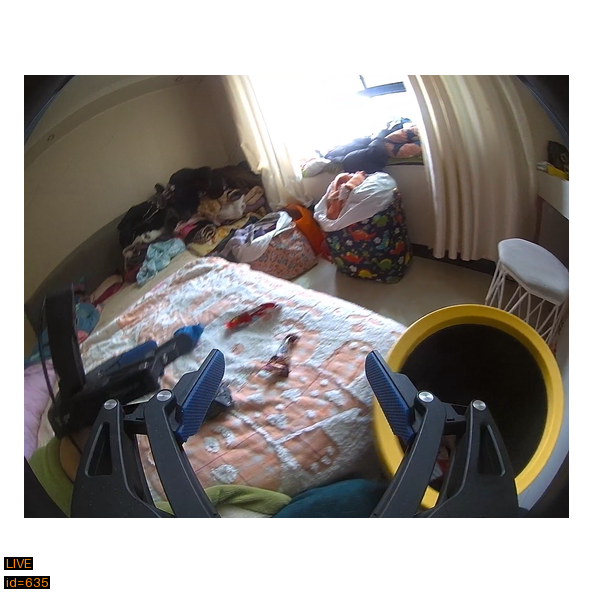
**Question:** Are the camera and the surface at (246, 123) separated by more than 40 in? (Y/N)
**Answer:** Y

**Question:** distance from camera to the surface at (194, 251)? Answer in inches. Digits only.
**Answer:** 60.4

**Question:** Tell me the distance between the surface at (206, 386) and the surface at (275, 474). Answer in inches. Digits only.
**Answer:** 6.6

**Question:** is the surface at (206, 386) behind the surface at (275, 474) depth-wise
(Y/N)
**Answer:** N

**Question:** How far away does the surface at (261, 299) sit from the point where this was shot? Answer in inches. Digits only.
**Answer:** 16.6

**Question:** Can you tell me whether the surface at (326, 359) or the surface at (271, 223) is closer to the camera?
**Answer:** surface at (326, 359)

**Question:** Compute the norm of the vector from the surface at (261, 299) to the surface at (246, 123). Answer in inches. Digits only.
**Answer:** 75.4

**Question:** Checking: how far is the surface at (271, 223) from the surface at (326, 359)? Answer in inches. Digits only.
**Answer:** 54.1

